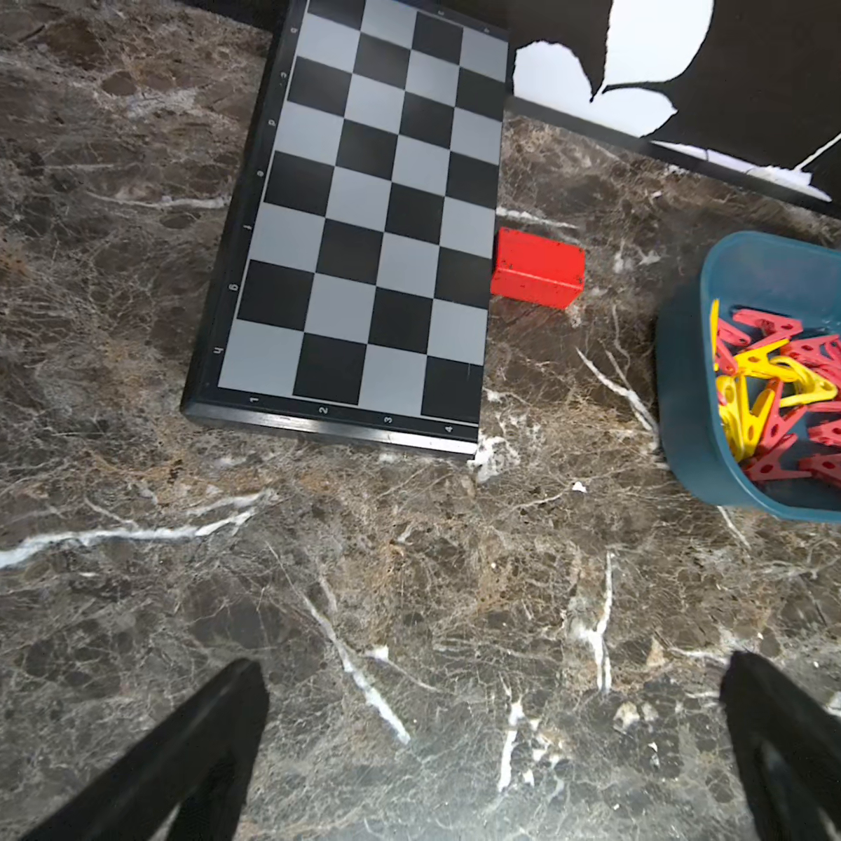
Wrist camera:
(1) Which direction, right or left, gets the black-and-grey checkered board at (357,328) over to the red clothespin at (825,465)?
Solution: Right
(2) Would a person carrying the black-and-grey checkered board at (357,328) over to the small red block at (539,267) have to move it toward the right or the left side of the photo?
Solution: Right
(3) Which is it in the photo: is the small red block at (539,267) up or down from the red clothespin?
Solution: Up
